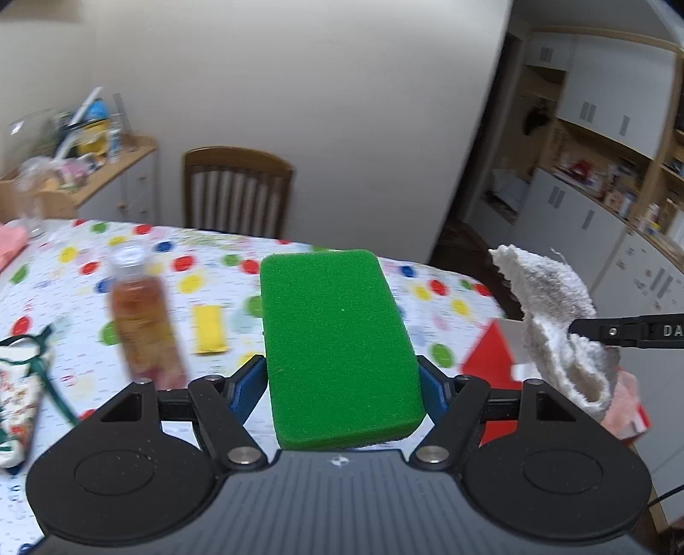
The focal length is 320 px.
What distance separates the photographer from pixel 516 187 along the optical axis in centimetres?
242.8

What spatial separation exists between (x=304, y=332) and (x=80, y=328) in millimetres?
409

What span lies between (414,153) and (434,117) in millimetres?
176

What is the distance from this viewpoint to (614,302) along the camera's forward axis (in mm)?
1362

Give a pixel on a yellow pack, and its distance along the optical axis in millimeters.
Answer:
[210, 329], 392 millimeters

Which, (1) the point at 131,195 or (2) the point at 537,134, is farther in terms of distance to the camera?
(2) the point at 537,134

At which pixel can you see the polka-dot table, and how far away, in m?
(214,273), 0.503 m

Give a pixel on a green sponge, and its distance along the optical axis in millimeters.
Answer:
(338,342), 130 millimeters

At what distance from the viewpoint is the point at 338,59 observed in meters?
0.93

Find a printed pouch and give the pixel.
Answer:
(17, 406)

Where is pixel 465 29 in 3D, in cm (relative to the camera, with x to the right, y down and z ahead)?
(49.1, -99.1, 87.3)

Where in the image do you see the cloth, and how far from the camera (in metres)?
(556,325), 0.179 metres

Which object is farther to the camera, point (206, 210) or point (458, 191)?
point (458, 191)

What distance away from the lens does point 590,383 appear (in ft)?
0.46

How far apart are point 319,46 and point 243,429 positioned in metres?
1.20

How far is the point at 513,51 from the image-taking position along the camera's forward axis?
79.62 inches

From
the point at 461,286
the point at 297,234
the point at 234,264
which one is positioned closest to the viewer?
the point at 234,264

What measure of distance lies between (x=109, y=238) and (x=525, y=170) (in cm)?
291.6

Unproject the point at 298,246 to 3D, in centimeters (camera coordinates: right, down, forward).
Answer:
(-8.0, -7.4, 62.8)

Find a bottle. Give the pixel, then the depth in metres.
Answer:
(145, 316), 0.234 metres

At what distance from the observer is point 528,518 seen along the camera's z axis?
34 mm

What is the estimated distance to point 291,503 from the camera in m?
0.04

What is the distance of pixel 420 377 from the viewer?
0.12 meters
